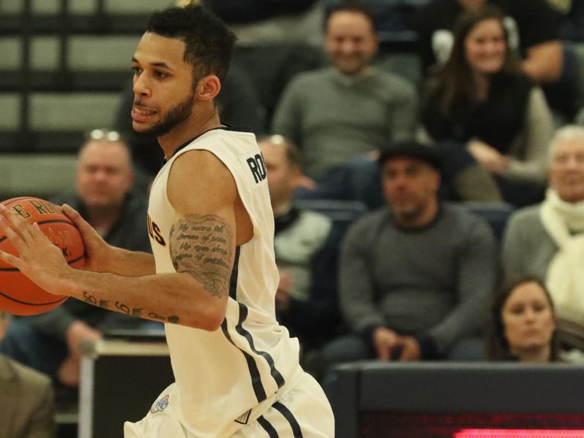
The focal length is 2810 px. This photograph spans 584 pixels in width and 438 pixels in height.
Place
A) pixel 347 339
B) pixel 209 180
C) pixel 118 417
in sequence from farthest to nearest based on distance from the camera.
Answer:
pixel 347 339, pixel 118 417, pixel 209 180

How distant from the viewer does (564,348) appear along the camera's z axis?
1230cm

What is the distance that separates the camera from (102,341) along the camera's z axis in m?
10.6

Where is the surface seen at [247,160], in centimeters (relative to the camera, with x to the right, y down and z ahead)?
(-11, -15, 715)

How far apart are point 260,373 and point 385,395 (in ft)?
4.07

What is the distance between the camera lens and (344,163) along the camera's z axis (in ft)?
50.0

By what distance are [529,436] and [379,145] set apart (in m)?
7.59

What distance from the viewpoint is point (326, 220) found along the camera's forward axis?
14.0 meters

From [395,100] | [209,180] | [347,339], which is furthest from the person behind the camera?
[395,100]

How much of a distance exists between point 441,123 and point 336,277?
5.02 feet

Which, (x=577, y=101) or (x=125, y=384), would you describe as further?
(x=577, y=101)

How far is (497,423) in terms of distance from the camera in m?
8.29

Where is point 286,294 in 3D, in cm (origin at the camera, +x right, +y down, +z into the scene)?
(-3, 36, 1323)

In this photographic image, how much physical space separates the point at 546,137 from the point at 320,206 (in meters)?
1.47

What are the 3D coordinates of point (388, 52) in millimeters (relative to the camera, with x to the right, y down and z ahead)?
(627, -1077, 18227)

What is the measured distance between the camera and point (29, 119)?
1698 centimetres

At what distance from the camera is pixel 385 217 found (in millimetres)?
13570

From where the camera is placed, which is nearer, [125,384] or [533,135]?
[125,384]

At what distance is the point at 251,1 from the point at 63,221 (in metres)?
9.56

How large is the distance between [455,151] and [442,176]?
0.22m

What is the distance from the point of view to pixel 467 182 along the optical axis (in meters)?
14.7

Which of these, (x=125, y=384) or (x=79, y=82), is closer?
(x=125, y=384)

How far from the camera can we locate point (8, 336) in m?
13.2
